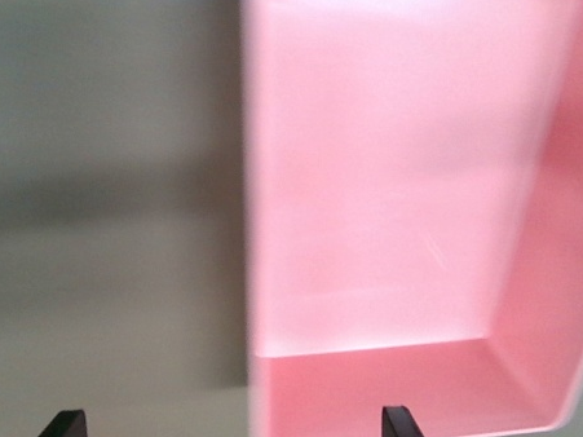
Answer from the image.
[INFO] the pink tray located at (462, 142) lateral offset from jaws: right: 16 cm
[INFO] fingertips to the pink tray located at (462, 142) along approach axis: 22 cm
